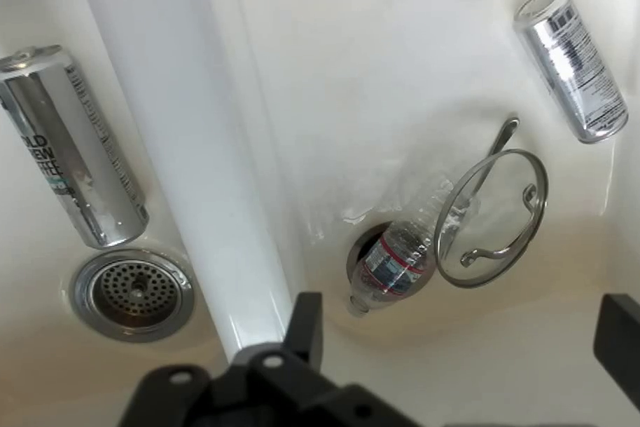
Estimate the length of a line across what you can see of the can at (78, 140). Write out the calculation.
Actual span ~ 5.9 cm
Endpoints: (37, 165), (105, 125)
Span in pixels = sqrt((105 - 37)**2 + (165 - 125)**2) = 79 px
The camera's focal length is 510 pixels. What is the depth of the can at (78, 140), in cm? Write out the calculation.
Depth = focal length * actual span / span in pixels = 510 * 5.9 / 79 = 38.1 cm
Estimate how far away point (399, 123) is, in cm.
44.5
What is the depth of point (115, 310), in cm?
53.5
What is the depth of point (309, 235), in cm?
49.0
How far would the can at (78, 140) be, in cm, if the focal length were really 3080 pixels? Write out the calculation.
Depth = focal length * actual span / span in pixels = 3080 * 5.9 / 79 = 230.0 cm
